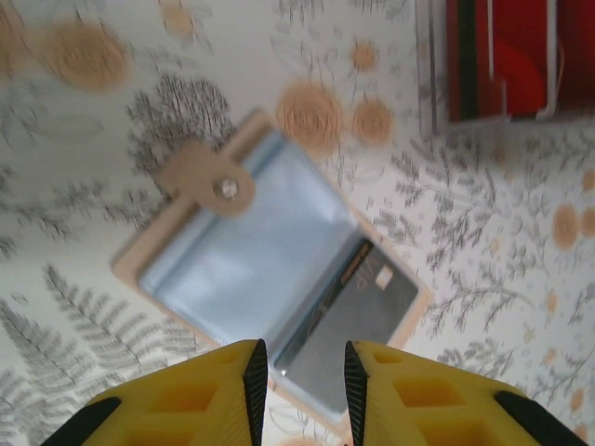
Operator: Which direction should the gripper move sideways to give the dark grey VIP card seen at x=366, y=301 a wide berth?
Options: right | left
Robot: left
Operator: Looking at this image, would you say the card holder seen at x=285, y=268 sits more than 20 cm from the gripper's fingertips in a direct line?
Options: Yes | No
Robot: No
